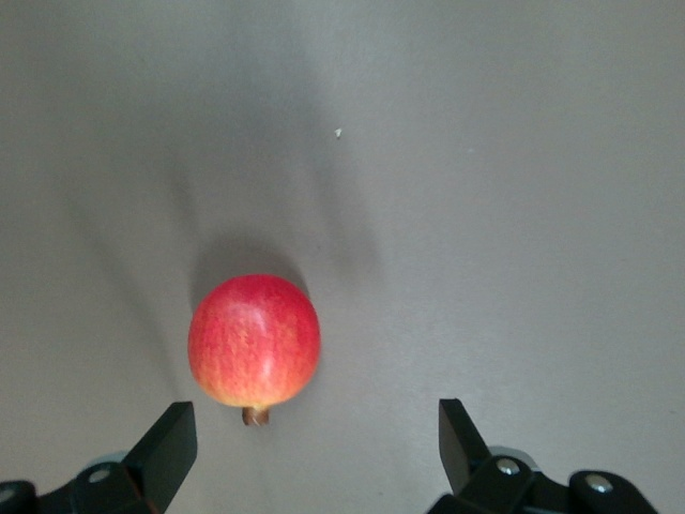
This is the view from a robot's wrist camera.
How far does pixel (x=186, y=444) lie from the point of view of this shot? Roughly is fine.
14 centimeters
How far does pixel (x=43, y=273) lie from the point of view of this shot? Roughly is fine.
28 centimeters
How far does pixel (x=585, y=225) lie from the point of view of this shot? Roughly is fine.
28 centimeters
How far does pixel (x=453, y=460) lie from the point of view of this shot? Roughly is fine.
13 centimeters
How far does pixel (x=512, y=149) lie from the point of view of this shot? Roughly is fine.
27 centimeters
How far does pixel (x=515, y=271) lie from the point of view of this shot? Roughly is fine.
28 centimeters
